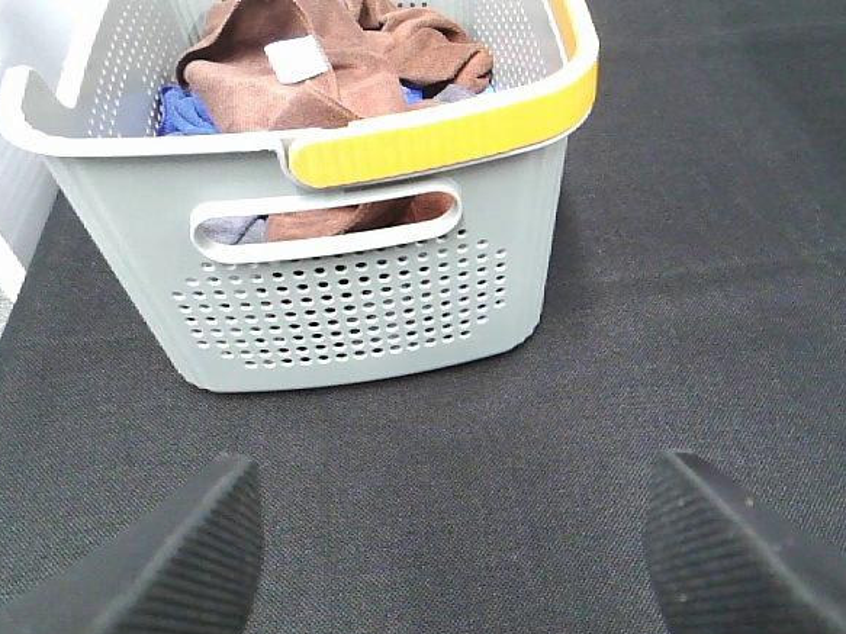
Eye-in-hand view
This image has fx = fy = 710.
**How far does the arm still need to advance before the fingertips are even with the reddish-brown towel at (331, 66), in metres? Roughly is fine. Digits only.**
0.43

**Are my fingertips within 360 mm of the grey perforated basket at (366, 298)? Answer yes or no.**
yes

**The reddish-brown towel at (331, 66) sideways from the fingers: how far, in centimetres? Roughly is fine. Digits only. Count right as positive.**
-8

